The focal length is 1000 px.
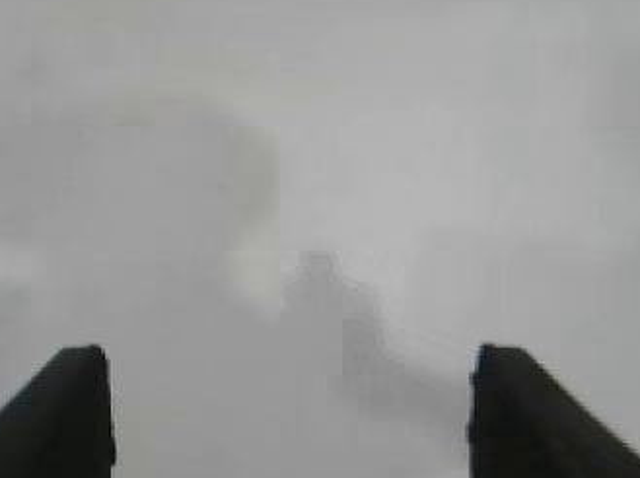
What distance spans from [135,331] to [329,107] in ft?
0.256

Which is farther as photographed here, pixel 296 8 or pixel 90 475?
pixel 296 8

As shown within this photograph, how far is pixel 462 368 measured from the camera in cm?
26.5

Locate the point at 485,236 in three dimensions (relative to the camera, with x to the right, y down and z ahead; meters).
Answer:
(0.043, -0.001, 0.265)

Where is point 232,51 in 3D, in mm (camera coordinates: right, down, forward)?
(-23, -50, 264)

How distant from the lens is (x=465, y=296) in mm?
265

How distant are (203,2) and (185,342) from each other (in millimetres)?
90

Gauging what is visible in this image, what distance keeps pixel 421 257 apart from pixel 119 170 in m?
0.083

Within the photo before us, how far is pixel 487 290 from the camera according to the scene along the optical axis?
0.870ft

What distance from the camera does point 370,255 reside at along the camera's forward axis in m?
0.265

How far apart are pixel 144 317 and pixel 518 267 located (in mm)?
99

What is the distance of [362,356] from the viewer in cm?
26.4

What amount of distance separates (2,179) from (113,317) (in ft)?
0.153

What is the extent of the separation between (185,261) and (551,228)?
9.6 centimetres

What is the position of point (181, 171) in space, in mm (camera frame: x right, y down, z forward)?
(-36, -18, 264)

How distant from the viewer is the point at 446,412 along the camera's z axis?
26.5cm

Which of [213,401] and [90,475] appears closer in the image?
[90,475]

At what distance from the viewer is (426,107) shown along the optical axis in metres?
0.265

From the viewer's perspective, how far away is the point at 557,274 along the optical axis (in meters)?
0.266

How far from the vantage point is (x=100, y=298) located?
10.36 inches
